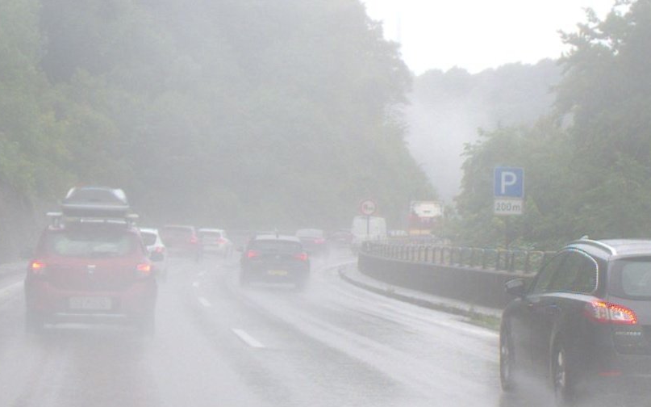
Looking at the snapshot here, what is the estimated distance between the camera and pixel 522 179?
54.5 meters

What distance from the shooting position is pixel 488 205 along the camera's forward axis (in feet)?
179

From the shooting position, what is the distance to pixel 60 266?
3473 cm

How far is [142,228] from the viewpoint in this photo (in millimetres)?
35170

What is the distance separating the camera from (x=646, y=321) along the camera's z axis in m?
21.7

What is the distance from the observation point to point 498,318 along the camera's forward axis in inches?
1959
